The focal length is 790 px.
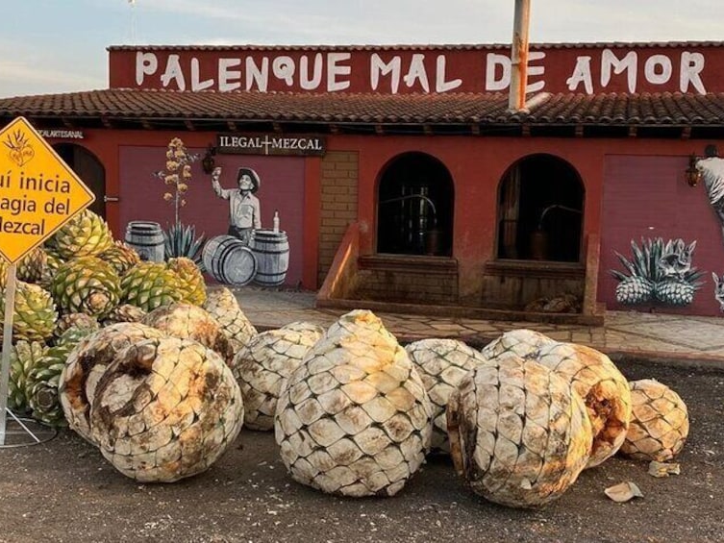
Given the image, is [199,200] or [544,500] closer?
[544,500]

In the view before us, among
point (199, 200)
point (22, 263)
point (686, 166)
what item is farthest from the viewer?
point (199, 200)

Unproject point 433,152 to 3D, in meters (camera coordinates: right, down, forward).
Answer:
(1.20, -2.02, 13.36)

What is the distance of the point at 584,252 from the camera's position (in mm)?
12693

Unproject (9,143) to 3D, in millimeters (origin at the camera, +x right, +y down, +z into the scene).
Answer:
(-2446, -887, 5515)

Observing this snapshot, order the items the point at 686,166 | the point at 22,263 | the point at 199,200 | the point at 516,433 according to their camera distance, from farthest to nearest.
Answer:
the point at 199,200, the point at 686,166, the point at 22,263, the point at 516,433

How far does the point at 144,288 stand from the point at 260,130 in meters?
7.74

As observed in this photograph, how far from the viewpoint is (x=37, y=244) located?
220 inches

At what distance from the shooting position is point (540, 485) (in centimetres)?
399

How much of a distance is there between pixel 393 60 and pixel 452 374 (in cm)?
1279

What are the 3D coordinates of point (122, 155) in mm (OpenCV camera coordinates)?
(-4401, -2139, 14595)

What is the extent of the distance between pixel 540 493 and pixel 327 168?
1031 cm

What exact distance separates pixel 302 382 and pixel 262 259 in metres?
10.0

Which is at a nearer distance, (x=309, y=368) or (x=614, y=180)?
(x=309, y=368)

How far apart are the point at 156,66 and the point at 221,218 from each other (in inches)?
223

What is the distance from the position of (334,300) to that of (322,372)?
7.60 meters

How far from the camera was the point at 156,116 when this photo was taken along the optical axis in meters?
13.8

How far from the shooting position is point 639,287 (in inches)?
499

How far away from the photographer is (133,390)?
4.33 meters

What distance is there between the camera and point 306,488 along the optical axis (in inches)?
175

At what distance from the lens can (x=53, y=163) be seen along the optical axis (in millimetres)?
5645

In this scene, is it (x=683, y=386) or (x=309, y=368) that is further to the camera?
(x=683, y=386)

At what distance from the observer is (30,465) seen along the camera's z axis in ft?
15.9
